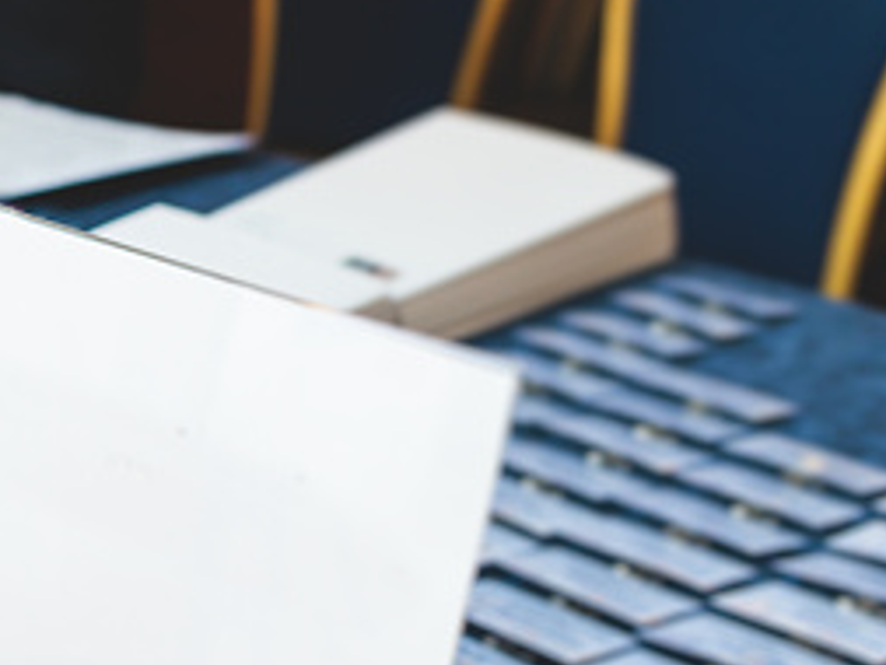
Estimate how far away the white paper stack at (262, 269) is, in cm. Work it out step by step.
Edge pixels: (101, 225), (395, 316)
Physical size ≈ 18.6 cm
Size in pixels = sqrt((395 - 101)^2 + (316 - 225)^2) = 308 px
Focal length ≈ 1610 px
Distance = focal length * physical size / size in pixels = 1610 * 18.6 / 308 = 97.2 cm
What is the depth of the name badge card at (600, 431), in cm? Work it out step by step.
Edge pixels: (519, 401), (698, 465)
Physical size ≈ 11.8 cm
Size in pixels = sqrt((698 - 519)^2 + (465 - 401)^2) = 190 px
Distance = focal length * physical size / size in pixels = 1610 * 11.8 / 190 = 100.0 cm
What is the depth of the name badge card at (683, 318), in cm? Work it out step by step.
Edge pixels: (617, 292), (748, 336)
Physical size ≈ 10.4 cm
Size in pixels = sqrt((748 - 617)^2 + (336 - 292)^2) = 138 px
Distance = focal length * physical size / size in pixels = 1610 * 10.4 / 138 = 121.3 cm
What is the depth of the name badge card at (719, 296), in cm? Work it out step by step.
Edge pixels: (660, 278), (793, 314)
Physical size ≈ 10.8 cm
Size in pixels = sqrt((793 - 660)^2 + (314 - 278)^2) = 138 px
Distance = focal length * physical size / size in pixels = 1610 * 10.8 / 138 = 126.0 cm
